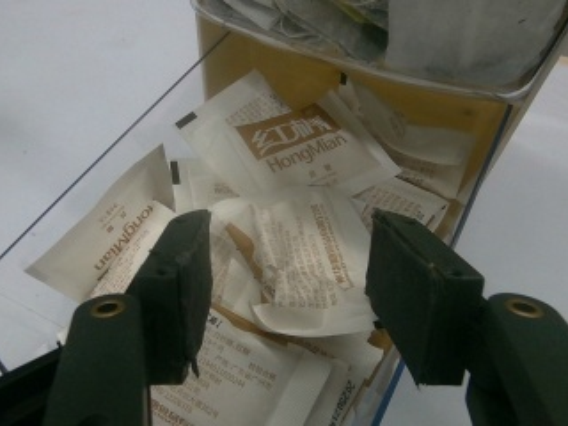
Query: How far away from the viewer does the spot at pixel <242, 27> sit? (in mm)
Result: About 130 mm
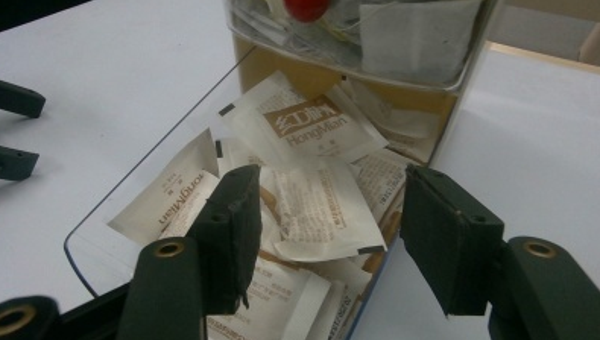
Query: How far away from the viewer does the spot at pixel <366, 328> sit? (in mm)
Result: About 171 mm
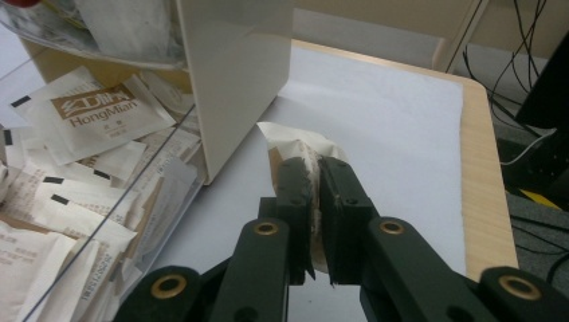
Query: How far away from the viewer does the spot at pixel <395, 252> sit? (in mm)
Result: About 62 mm
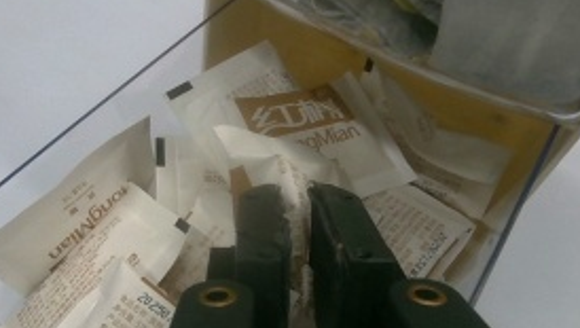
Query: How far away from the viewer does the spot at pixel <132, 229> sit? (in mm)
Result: About 141 mm
